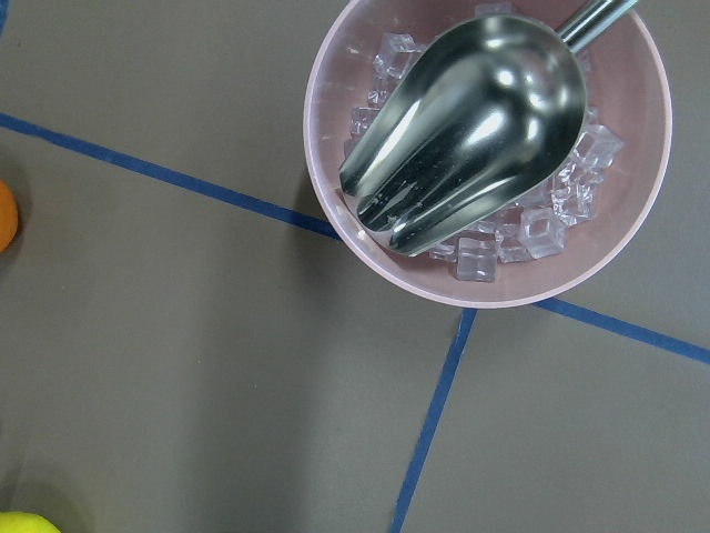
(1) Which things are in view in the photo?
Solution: There is a pink bowl of clear cubes with a scoop on it, part of a round orange object, part of a yellow-green object, and a grey surface with blue lines.
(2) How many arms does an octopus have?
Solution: An octopus has eight arms.
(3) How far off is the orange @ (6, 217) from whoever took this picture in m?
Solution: 0.362
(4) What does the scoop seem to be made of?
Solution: The scoop seems to be made of shiny, silvery metal.
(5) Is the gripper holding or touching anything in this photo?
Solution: No gripper can be seen in this photo, so nothing is visibly being held or touched by one.
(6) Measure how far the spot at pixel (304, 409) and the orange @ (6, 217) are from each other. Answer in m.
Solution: 0.254
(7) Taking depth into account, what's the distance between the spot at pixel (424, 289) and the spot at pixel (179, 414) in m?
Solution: 0.221
